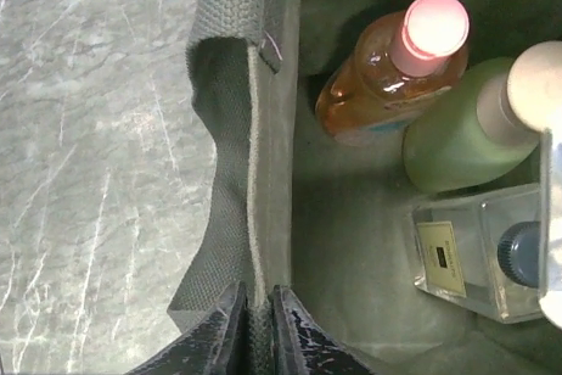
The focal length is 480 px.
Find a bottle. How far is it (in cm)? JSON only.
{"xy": [408, 56], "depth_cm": 23.2}
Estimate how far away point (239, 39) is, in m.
0.13
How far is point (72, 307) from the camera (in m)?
0.43
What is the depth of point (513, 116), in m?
0.25
